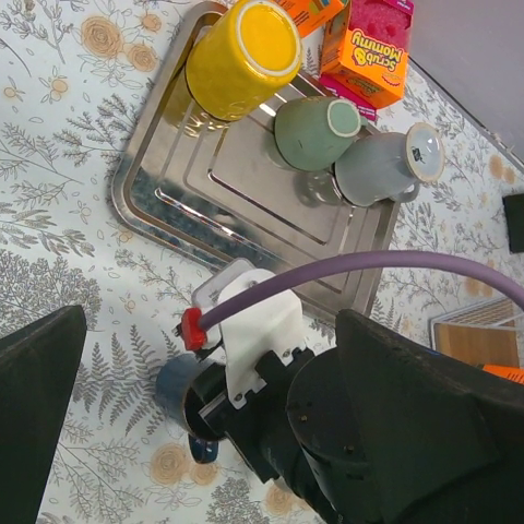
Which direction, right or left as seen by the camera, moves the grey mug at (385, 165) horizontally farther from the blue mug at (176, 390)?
right
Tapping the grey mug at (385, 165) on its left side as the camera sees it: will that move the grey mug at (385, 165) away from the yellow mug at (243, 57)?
yes
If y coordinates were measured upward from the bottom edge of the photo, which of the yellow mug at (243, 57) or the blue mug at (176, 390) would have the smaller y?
the blue mug
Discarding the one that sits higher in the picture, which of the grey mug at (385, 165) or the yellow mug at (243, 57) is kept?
the grey mug
